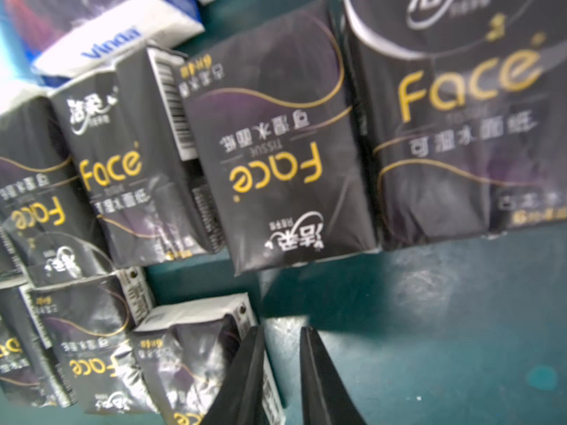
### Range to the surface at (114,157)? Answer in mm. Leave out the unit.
74

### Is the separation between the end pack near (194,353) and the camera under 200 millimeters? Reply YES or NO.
YES

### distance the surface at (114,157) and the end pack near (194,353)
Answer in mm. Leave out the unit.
72

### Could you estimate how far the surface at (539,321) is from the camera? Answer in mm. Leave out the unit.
87

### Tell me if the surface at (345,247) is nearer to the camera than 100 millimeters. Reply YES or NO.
YES

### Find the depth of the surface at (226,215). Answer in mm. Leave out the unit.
73

